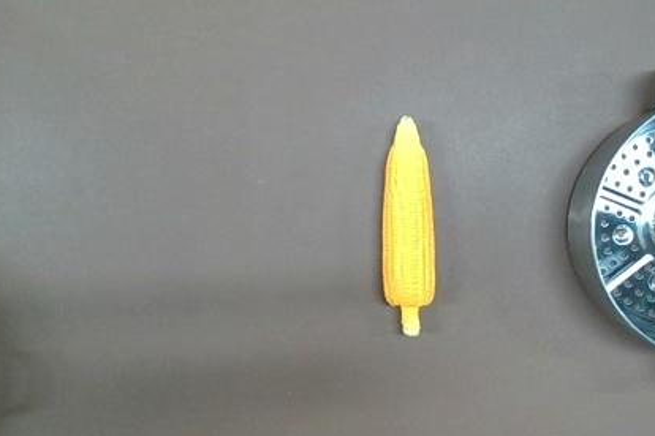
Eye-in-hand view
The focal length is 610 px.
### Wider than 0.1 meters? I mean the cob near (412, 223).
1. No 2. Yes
1

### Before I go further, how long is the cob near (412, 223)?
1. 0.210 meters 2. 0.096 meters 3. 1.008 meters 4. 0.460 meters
1

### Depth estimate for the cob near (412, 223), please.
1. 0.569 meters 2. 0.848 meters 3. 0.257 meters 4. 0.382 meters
1

